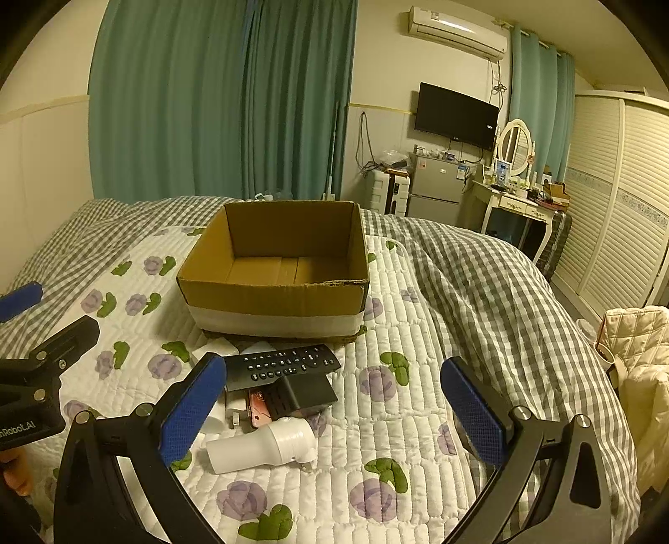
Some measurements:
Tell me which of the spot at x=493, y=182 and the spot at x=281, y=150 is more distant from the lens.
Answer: the spot at x=281, y=150
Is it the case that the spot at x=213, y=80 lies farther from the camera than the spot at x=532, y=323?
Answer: yes
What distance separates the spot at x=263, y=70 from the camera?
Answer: 1.6 meters
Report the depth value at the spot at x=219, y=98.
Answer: 1.4 meters
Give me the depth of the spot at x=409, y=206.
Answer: 1.7 meters
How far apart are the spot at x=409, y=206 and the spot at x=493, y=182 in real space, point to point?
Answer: 0.7 meters
